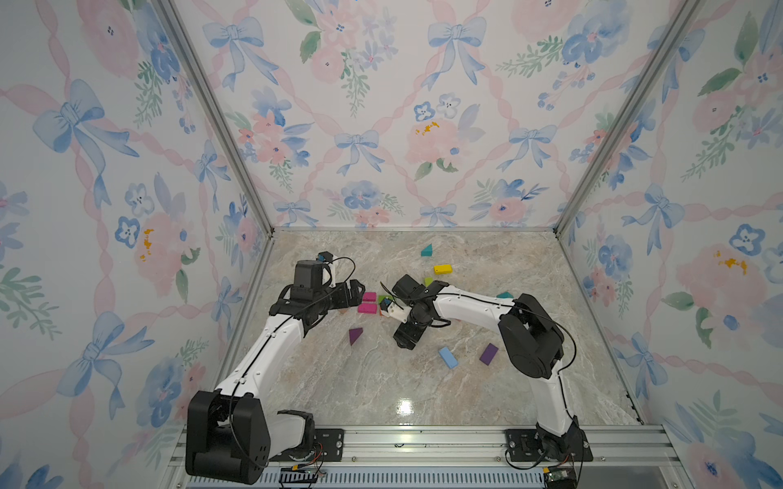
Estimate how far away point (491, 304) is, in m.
0.59
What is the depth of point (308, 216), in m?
1.23
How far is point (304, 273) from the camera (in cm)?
64.8
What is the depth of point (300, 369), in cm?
87.9
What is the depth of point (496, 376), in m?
0.87
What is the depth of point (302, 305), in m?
0.61
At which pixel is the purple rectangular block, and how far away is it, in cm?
(488, 355), 90.4 cm
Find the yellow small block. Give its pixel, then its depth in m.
(439, 270), 1.098 m
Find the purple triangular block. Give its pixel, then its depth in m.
(354, 333), 0.942 m
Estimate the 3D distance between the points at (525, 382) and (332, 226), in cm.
89.1
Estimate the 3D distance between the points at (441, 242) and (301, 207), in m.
0.56
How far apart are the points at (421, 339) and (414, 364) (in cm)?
8.1
